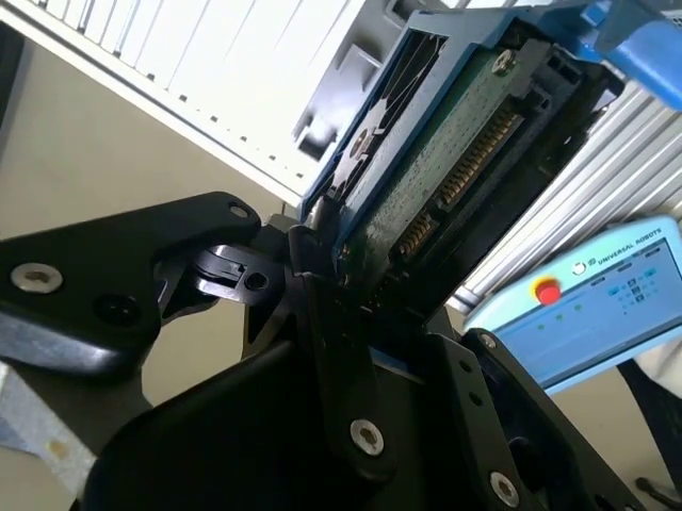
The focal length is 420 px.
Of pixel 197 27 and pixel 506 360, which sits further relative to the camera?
pixel 197 27

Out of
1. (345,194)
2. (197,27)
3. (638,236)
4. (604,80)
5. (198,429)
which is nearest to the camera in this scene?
(198,429)

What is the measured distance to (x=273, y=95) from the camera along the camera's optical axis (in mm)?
485

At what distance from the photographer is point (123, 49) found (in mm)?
469

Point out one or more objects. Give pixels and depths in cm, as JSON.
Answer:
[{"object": "disk", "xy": [426, 169], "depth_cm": 10.7}]

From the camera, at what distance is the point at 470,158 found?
96 mm

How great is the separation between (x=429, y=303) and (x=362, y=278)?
0.74 inches

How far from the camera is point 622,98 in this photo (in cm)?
46.9

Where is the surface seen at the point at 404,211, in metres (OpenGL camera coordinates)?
(0.017, 0.011, -0.109)

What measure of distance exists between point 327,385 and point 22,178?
180.7cm

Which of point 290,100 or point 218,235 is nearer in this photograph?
point 218,235

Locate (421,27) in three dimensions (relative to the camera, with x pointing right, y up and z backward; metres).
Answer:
(0.030, 0.082, -0.151)

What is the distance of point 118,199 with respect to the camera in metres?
1.483

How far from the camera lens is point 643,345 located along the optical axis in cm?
60.7

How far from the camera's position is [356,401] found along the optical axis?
0.073 m

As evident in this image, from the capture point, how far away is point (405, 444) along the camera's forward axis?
3.15 inches

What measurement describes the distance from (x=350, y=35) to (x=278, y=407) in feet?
1.490
